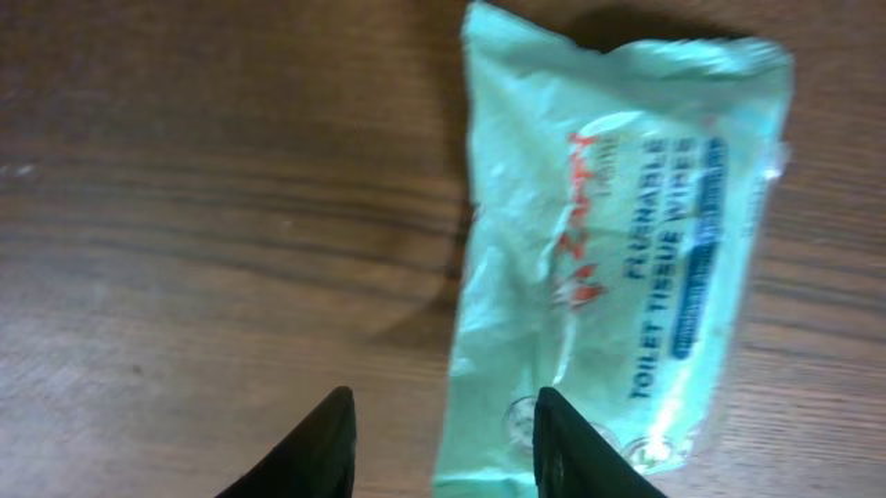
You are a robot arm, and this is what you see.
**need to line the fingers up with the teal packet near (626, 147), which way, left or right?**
right

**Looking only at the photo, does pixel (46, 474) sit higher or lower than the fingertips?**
lower

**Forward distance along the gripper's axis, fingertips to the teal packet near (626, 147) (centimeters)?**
3.7

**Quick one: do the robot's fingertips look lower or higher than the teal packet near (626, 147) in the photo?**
lower

